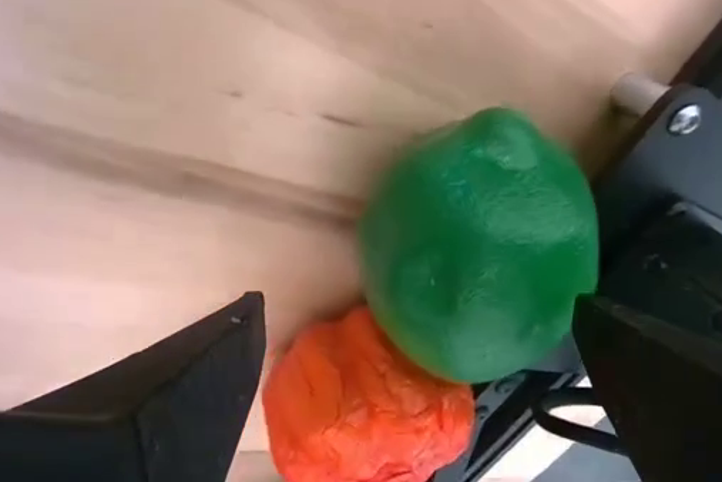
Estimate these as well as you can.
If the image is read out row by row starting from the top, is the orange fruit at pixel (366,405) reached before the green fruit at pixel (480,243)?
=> no
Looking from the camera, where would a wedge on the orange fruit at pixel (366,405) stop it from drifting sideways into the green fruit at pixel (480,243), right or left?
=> right
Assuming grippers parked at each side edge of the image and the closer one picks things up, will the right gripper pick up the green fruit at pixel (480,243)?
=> yes
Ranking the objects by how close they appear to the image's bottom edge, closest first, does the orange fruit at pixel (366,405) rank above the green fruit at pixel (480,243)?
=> yes
